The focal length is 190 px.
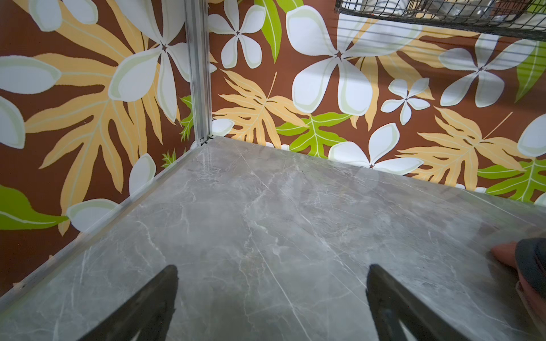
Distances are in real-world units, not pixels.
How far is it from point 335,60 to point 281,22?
0.140 metres

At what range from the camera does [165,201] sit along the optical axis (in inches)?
12.11

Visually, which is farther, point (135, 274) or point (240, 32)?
point (240, 32)

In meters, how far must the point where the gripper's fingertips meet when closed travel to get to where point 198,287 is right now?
0.159

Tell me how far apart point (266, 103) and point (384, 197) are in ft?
1.126

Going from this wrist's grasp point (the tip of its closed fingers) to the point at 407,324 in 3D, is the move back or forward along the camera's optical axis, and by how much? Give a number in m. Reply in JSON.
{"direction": "back", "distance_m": 0.026}

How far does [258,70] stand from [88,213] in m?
0.416

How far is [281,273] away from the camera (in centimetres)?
23.5

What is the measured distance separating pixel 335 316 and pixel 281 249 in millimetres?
91

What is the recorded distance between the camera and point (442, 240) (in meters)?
0.312

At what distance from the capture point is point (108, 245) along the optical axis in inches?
9.36

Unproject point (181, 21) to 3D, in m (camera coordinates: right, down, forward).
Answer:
(-0.191, -0.289, 0.401)

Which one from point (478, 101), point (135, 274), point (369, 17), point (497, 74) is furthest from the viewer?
point (478, 101)

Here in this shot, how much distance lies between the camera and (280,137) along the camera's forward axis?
0.535m

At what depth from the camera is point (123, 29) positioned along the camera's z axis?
288mm

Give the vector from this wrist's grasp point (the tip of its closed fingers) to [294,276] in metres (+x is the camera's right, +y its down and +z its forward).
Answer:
(0.029, 0.072, 0.140)

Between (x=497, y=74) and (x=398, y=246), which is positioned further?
(x=497, y=74)

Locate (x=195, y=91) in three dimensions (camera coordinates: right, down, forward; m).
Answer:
(-0.196, -0.183, 0.488)

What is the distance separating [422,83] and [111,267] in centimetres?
60.4

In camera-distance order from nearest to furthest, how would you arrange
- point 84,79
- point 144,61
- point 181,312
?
point 181,312, point 84,79, point 144,61

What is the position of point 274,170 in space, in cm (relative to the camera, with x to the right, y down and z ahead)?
(0.5, 0.3, 42.1)

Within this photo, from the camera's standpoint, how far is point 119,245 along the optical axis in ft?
0.782

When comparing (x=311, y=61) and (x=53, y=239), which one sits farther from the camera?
(x=311, y=61)

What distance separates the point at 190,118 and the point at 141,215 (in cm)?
29.9

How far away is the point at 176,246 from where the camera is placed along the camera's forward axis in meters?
0.247

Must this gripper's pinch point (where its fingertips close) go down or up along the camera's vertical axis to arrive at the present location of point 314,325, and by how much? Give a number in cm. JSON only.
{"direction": "down", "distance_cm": 9.9}

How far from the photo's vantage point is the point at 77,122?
0.829 feet
